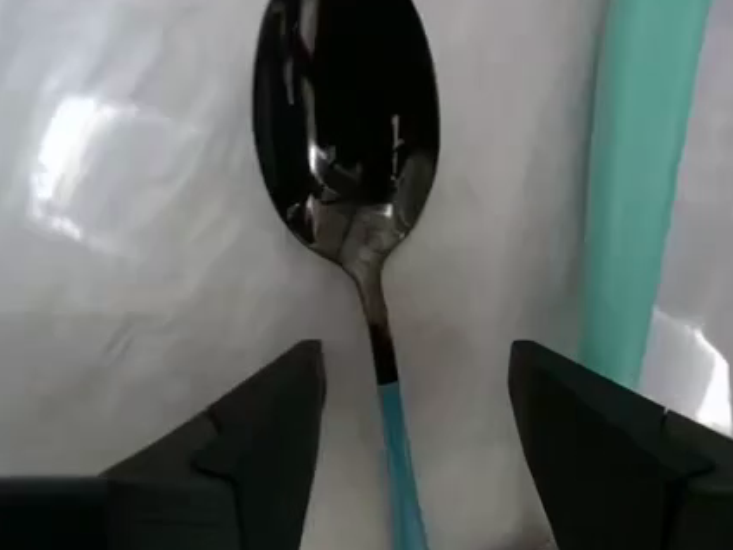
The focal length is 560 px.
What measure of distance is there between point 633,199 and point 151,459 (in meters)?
0.100

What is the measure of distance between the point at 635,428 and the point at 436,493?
0.215 ft

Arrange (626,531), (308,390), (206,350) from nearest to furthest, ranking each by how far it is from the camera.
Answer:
(626,531), (308,390), (206,350)

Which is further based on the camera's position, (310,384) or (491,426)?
(491,426)

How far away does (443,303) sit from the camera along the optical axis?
121mm

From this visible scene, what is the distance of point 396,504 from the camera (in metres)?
0.121

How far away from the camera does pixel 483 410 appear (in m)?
0.126

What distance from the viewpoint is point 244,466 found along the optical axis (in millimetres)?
62

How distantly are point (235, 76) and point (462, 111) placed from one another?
0.047 metres

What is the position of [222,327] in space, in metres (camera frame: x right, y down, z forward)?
(-0.029, 0.010, 0.112)

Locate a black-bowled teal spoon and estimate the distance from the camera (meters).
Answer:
[348,116], 0.100 meters

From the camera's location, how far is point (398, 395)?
11.7cm

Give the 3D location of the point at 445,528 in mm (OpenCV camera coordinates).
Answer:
(18, 57, 126)

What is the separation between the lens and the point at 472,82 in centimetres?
11.8

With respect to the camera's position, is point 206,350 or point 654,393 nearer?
point 206,350

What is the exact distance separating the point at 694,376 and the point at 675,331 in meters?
0.013

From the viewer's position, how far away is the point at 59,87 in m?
0.101

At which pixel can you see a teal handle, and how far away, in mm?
[640,142], 112 mm

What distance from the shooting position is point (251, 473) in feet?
0.211
